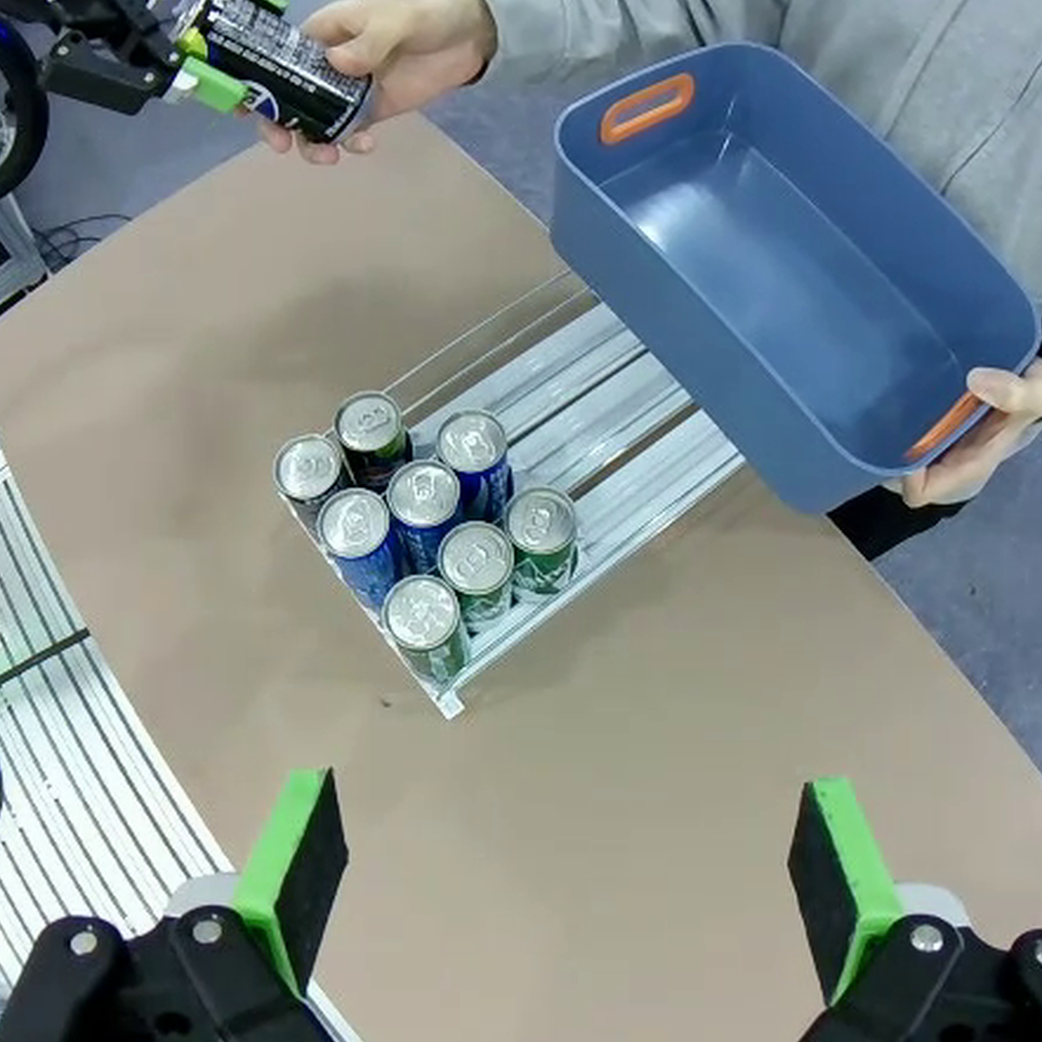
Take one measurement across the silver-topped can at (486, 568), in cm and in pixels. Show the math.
True span ≈ 4.5 cm
Edge pixels: (454, 585), (513, 556)
Apparent span = √((513 - 454)² + (585 - 556)²) = 66 px
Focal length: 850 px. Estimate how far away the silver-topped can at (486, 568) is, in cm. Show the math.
Distance = focal length × true span / apparent span = 850 × 4.5 / 66 = 58.0 cm
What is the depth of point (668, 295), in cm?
45.5
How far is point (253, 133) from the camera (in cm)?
197.7
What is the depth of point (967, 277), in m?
0.480
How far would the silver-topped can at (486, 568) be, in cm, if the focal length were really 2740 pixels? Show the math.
Distance = focal length × true span / apparent span = 2740 × 4.5 / 66 = 186.8 cm
